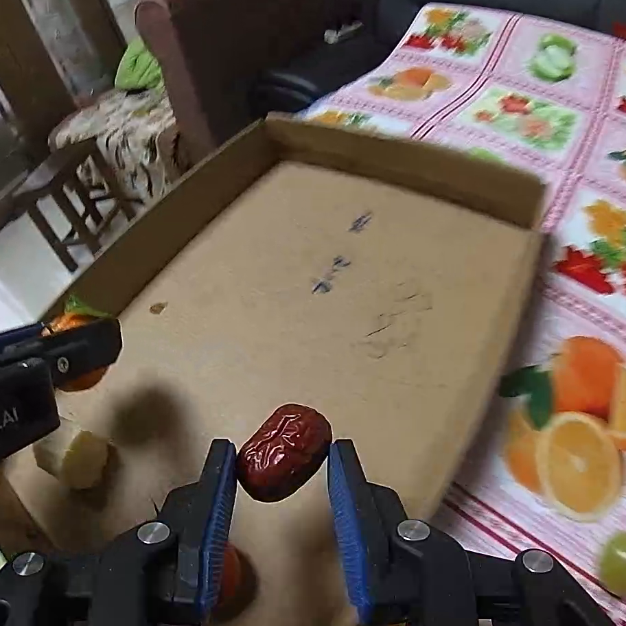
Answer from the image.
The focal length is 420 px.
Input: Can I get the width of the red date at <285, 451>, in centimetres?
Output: 2.1
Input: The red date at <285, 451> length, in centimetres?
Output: 3.1
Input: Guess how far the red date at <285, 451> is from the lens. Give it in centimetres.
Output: 11.4
